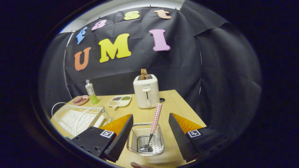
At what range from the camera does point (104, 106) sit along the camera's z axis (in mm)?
412

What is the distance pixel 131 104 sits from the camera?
0.451 metres

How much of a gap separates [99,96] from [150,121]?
58.4 cm

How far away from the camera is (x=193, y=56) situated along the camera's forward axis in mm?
610

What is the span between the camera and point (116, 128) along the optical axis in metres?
0.084

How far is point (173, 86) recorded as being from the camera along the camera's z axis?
0.710m

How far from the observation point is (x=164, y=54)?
626 mm

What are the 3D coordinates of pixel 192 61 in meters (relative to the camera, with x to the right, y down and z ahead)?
(0.406, -0.278, 0.630)

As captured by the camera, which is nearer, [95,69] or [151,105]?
[151,105]

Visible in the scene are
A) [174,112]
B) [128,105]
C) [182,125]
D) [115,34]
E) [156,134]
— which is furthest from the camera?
[115,34]

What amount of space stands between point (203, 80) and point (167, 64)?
417 mm

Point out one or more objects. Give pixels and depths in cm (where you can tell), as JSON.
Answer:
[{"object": "small wire basket", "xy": [145, 139]}, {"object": "white wire dish rack", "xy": [78, 116]}, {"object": "cream toaster", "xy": [146, 91], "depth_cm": 34.0}, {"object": "spoon", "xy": [154, 123], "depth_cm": 14.9}, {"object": "bottle", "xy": [90, 91], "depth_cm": 40.9}]

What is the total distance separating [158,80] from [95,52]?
771 millimetres

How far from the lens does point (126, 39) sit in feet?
1.834

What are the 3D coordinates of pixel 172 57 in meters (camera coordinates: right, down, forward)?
(0.189, -0.302, 0.635)

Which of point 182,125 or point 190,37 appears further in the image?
point 190,37

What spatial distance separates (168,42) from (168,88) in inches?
20.68

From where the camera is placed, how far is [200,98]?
0.684 meters
